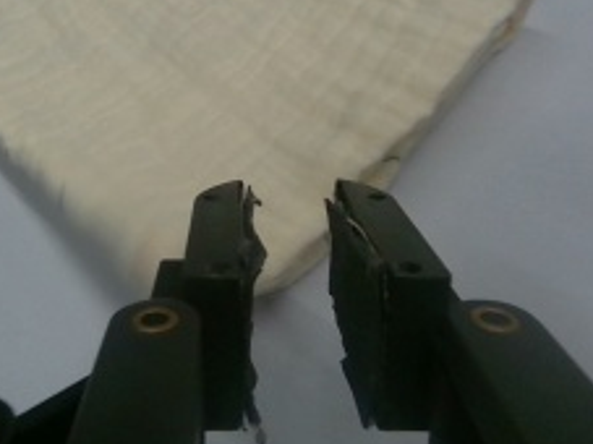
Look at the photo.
<question>Of the surface at (192, 312) and the surface at (14, 372), which sits deeper in the scene?</question>
<answer>I think the surface at (14, 372).</answer>
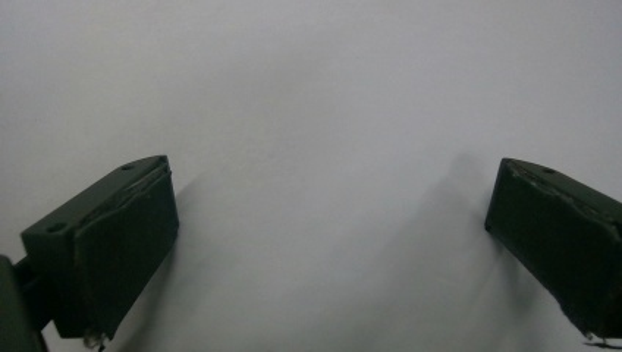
<question>Of the surface at (194, 245) and the surface at (103, 18), which sits deeper in the scene?</question>
<answer>I think the surface at (103, 18).</answer>
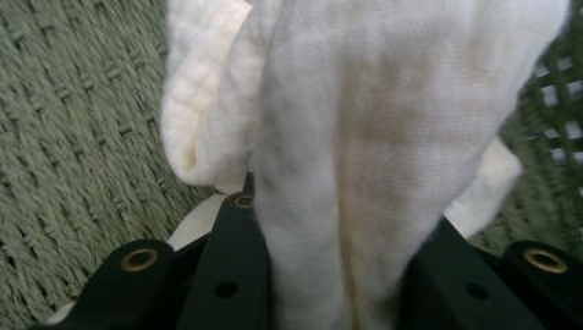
<question>Of the surface at (128, 149) and the surface at (333, 300), which sits deeper in the scene?</question>
<answer>I think the surface at (128, 149).</answer>
